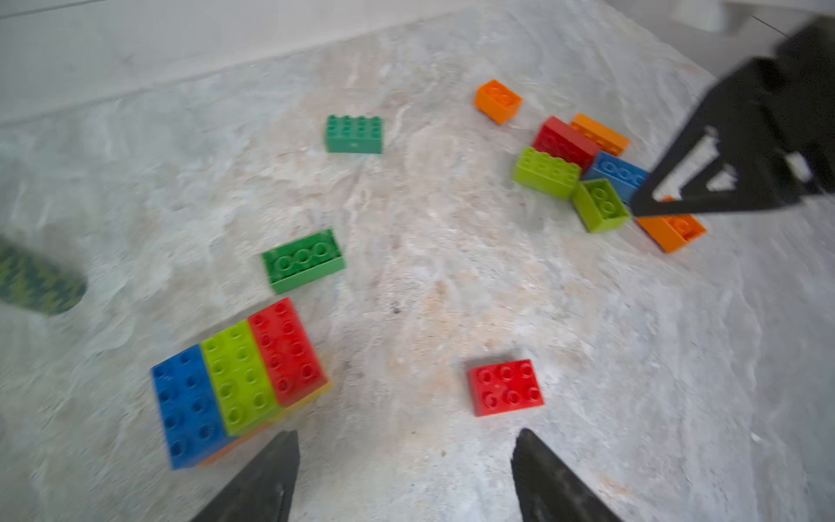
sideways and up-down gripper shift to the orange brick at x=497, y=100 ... right: 109 millimetres, then up: 102 millimetres
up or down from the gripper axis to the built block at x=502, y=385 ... down
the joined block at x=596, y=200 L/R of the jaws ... right
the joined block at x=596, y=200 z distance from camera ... 291 millimetres
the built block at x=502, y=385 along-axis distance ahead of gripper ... 93 millimetres
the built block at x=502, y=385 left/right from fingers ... right: 70 millimetres
